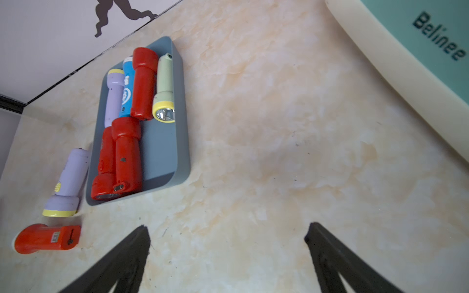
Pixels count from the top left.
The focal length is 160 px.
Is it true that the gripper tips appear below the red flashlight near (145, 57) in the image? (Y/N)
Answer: Y.
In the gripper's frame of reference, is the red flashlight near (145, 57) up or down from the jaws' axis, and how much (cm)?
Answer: 8.4 centimetres up.
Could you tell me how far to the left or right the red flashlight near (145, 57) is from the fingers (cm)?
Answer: 15.9 centimetres left.
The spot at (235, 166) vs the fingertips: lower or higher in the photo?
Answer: Higher.
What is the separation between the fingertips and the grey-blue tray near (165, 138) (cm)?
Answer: 24.0 centimetres.
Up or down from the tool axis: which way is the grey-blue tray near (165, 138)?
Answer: Down.
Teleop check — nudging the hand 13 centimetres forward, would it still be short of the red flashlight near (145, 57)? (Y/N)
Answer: Y.
